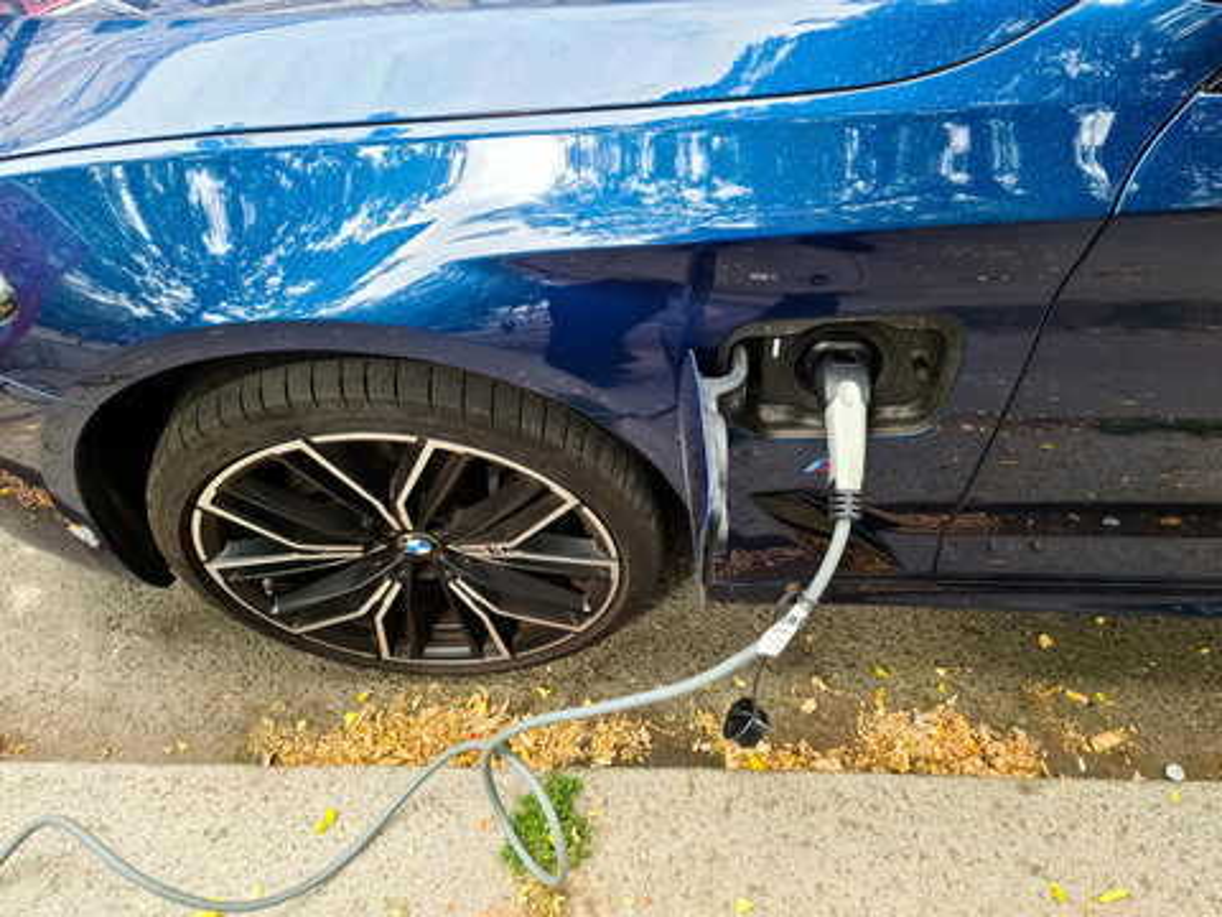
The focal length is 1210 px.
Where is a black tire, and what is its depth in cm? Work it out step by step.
Position in the image: (434, 467)
Edges: (148, 477), (658, 559)
Apparent span = √((658 - 148)² + (559 - 477)²) = 517 px
Real span ≈ 67.4 cm
Depth = focal length · real span / apparent span = 1210 · 67.4 / 517 = 157.7 cm
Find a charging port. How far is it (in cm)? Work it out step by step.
Position in the image: (882, 350)
Edges: (724, 365), (961, 360)
Apparent span = √((961 - 724)² + (365 - 360)²) = 237 px
Real span ≈ 26.5 cm
Depth = focal length · real span / apparent span = 1210 · 26.5 / 237 = 135.3 cm
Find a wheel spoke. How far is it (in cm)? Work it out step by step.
Position in the image: (286, 515)
Edges: (202, 500), (367, 536)
Apparent span = √((367 - 202)² + (536 - 500)²) = 169 px
Real span ≈ 22.3 cm
Depth = focal length · real span / apparent span = 1210 · 22.3 / 169 = 159.7 cm
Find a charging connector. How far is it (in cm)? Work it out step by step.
Position in the image: (843, 419)
Edges: (841, 342), (846, 518)
Apparent span = √((846 - 841)² + (518 - 342)²) = 176 px
Real span ≈ 19.1 cm
Depth = focal length · real span / apparent span = 1210 · 19.1 / 176 = 131.3 cm
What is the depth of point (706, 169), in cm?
125.5
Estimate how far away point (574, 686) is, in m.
1.85
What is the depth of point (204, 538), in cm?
160.5
